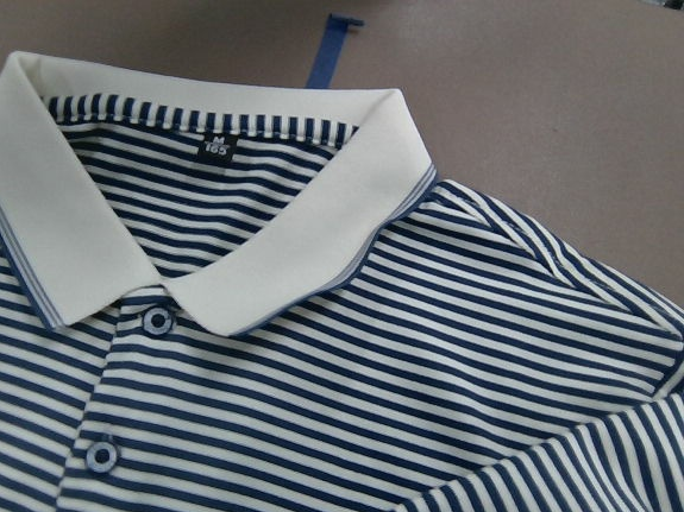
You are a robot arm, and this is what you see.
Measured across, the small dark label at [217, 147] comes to 0.014m.
